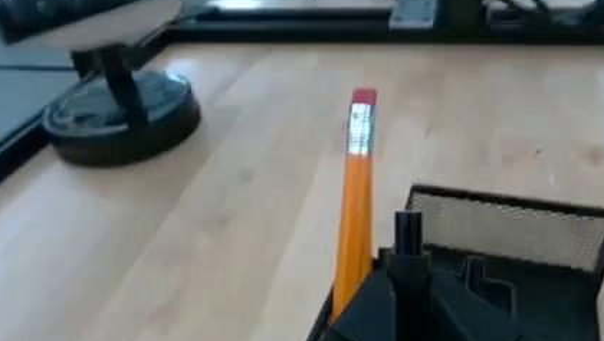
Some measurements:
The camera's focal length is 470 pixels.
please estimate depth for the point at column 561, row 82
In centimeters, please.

41.8 centimeters

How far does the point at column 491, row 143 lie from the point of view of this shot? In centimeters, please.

35.6 centimeters

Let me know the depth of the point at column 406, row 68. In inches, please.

19.1 inches

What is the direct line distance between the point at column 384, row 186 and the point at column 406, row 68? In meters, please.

0.200 meters

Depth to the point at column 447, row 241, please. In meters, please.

0.247 meters

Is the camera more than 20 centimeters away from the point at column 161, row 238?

Yes

